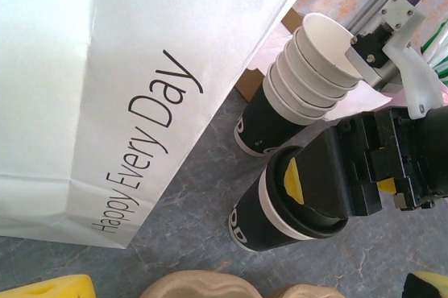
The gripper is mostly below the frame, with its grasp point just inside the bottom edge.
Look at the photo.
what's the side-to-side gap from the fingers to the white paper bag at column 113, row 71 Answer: 5 cm to the left
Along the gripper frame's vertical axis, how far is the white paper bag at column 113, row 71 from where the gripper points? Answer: 5 cm up
